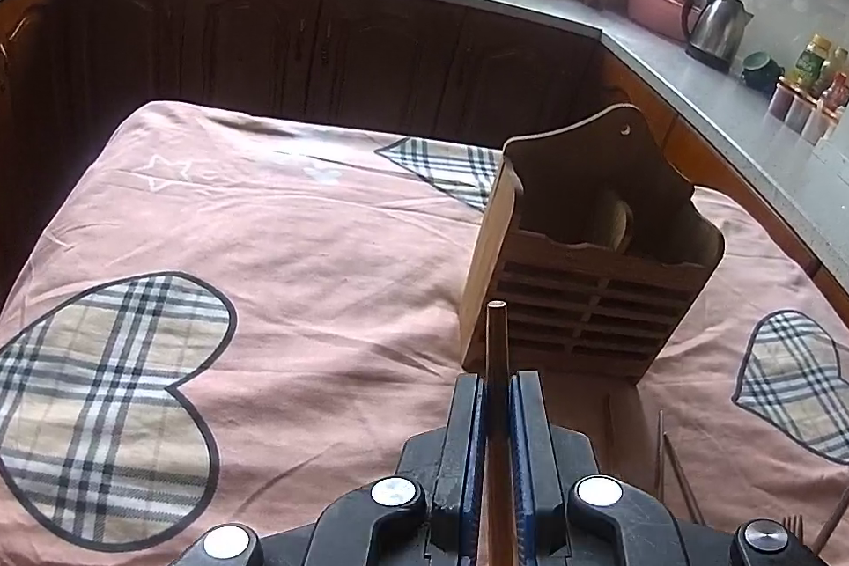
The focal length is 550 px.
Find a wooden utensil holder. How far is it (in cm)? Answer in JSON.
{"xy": [587, 305], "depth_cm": 34.5}
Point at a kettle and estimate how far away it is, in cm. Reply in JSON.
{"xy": [715, 39], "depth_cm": 139.6}
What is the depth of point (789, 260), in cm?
63.6
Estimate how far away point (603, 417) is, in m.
0.362
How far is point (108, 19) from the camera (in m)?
1.036
